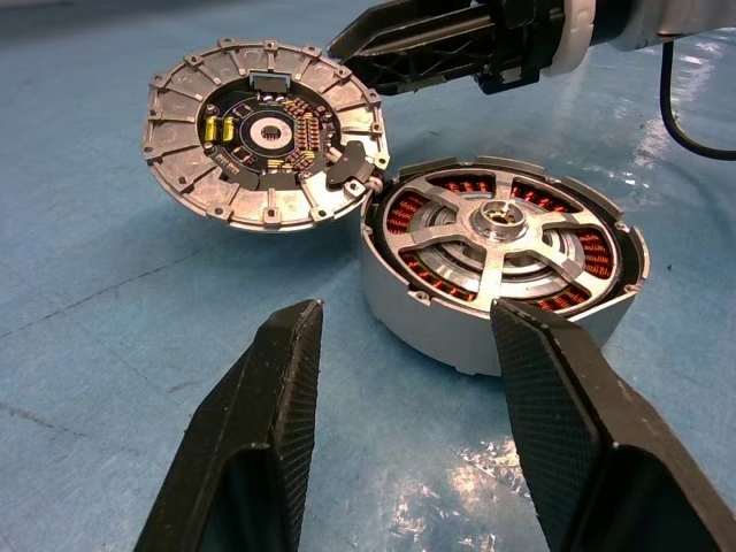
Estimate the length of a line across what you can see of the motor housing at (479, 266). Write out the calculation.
Real size ≈ 9.7 cm
Endpoints: (361, 266), (649, 266)
Apparent size = 649 - 361 = 288 px
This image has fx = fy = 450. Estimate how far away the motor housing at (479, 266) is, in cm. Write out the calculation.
Depth = focal length · real size / apparent size = 450 · 9.7 / 288 = 15.2 cm
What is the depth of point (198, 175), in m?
0.16
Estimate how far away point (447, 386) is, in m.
0.16
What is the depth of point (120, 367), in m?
0.15
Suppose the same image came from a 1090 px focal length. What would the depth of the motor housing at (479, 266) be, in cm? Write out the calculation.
Depth = focal length · real size / apparent size = 1090 · 9.7 / 288 = 36.7 cm
